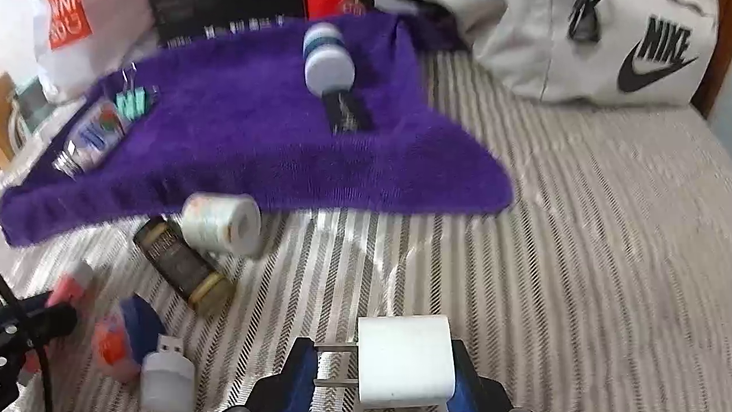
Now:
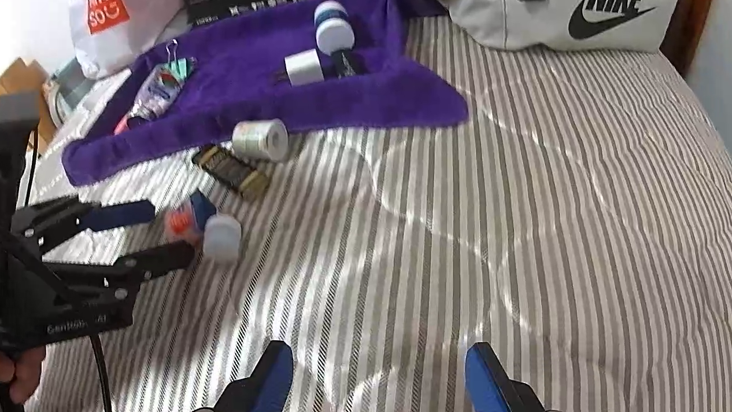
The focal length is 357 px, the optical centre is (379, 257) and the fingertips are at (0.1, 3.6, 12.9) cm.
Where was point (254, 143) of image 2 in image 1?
[212, 231]
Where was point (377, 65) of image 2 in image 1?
[386, 114]
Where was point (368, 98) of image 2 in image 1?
[380, 167]
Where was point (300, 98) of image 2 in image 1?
[278, 161]
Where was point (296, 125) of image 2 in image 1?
[272, 203]
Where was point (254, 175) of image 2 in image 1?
[211, 279]
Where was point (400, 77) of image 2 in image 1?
[428, 139]
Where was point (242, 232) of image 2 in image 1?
[197, 372]
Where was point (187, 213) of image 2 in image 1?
[119, 337]
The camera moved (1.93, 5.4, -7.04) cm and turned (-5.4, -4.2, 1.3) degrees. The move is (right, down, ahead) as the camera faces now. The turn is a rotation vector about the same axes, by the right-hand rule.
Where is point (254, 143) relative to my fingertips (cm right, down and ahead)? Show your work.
Same point in image 1: (212, 231)
Lens distortion: too large to triangulate
Depth by eye ≈ 22.7 cm
Right of the camera ≈ -8.7 cm
Down from the camera ≈ -7.9 cm
From the fingertips = (right, down, depth) - fingertips = (-8.7, -7.9, 22.7) - (0.1, 3.6, 12.9) = (-8.8, -11.5, 9.8) cm
If I closed now, would that point be between the fingertips? no
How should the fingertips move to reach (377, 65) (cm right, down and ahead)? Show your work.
Same point in image 1: (386, 114)
Lens distortion: large, but it mostly cancels out here
Corrected for the turn = (386, 114) rotated by (5.4, 4.2, -1.3) degrees = (409, 72)
Shift in x = 409 - 377 = 32 px
Pixels from centre = 409 - 379 = 30 px
Depth = (focal length · move right - pixels from centre · move ahead) / shift = (357 · 1.93 - 30 · (-7.04)) / 32 = (689.01 - (-211.2)) / 32 = 900.21 / 32 = 28.1 cm
Right of the camera ≈ -0.2 cm
Down from the camera ≈ -16.9 cm
From the fingertips = (right, down, depth) - fingertips = (-0.2, -16.9, 28.1) - (0.1, 3.6, 12.9) = (-0.3, -20.5, 15.2) cm
If I closed now, would that point be between the fingertips? no
